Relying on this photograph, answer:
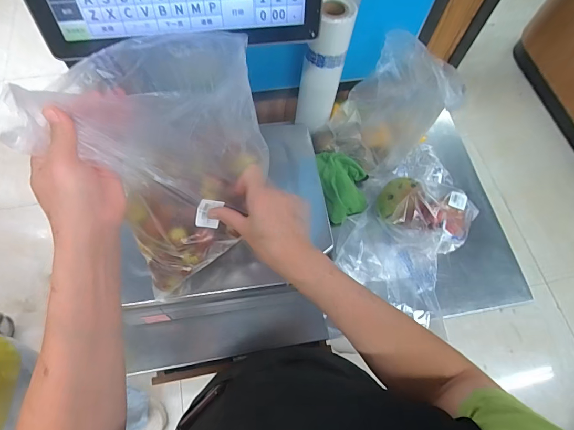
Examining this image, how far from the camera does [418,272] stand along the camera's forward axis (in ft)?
2.184

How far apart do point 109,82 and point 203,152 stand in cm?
10.8

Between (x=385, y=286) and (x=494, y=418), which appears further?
(x=385, y=286)

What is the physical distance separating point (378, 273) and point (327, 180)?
21.3cm

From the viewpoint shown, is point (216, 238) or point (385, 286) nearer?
point (216, 238)

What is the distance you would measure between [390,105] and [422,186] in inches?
6.81

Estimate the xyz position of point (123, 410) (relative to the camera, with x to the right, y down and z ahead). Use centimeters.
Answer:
(-15.5, 18.6, 32.4)

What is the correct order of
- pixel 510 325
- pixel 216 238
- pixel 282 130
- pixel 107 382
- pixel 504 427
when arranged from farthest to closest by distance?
pixel 510 325
pixel 282 130
pixel 216 238
pixel 107 382
pixel 504 427

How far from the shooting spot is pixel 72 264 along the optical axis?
0.290m

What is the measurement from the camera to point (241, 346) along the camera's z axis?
641 millimetres

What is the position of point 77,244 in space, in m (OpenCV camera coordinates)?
(-0.178, 0.025, 0.289)

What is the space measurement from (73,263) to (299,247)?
0.222 m

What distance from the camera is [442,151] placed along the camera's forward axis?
2.695ft

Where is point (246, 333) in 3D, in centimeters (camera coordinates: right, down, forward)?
(-7.6, 22.2, 64.3)

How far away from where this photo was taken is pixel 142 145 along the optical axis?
344mm

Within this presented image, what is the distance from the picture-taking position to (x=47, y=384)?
0.282 m

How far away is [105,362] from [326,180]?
52.4 centimetres

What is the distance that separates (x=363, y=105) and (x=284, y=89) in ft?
0.585

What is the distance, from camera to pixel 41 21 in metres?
0.406

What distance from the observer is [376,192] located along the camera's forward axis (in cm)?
71.8

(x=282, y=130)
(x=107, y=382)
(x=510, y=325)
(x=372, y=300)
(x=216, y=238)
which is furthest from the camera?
(x=510, y=325)

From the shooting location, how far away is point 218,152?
370 millimetres
